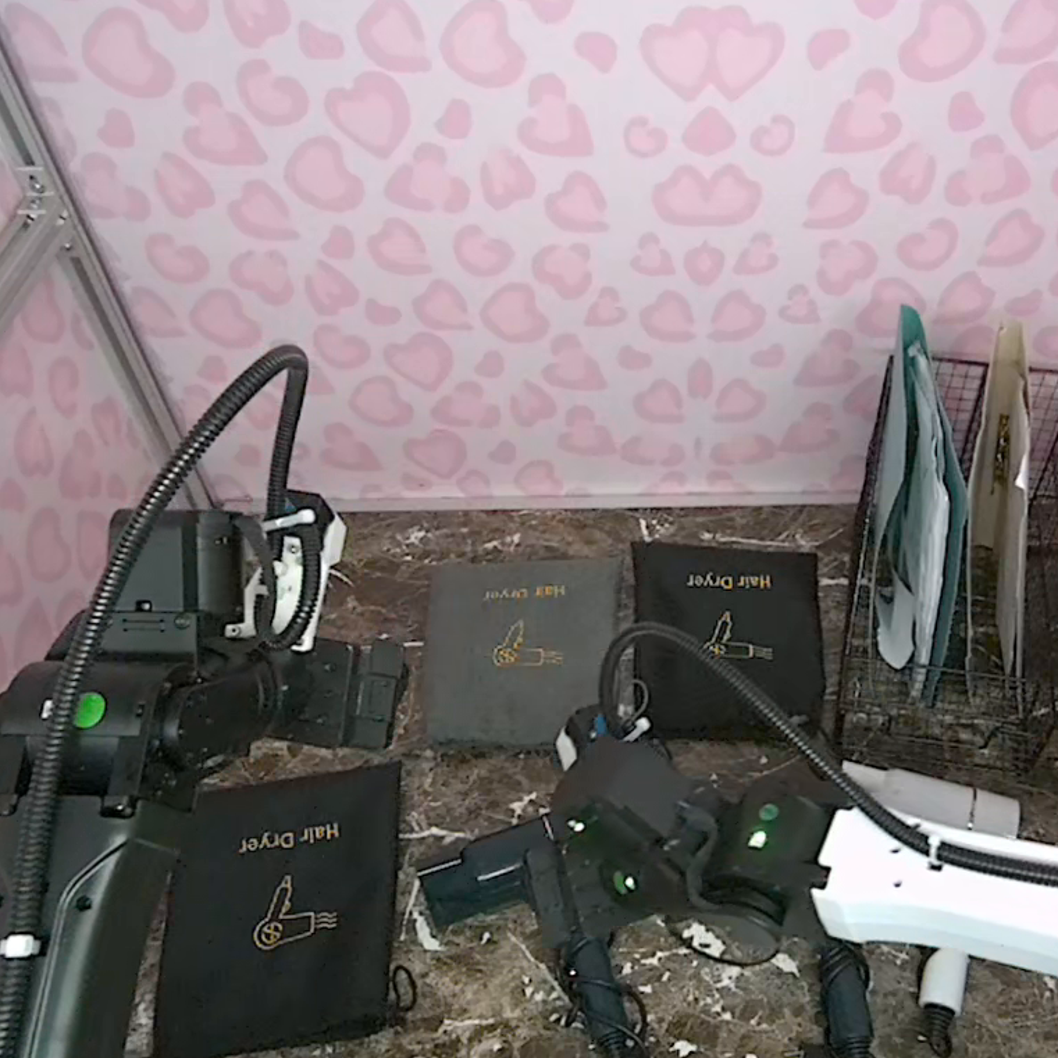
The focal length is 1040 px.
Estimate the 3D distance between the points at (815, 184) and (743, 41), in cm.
14.8
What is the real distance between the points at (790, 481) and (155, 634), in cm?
87.9
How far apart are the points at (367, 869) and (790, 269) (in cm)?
70.5
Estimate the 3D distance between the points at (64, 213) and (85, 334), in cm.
13.1
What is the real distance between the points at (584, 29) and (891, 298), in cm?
40.3
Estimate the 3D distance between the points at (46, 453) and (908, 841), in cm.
87.1
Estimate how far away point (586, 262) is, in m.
1.042
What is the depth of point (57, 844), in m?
0.417
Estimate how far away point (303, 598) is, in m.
0.566
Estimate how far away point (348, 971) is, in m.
0.879
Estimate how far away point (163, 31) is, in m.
0.867
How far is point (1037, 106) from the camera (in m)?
0.926
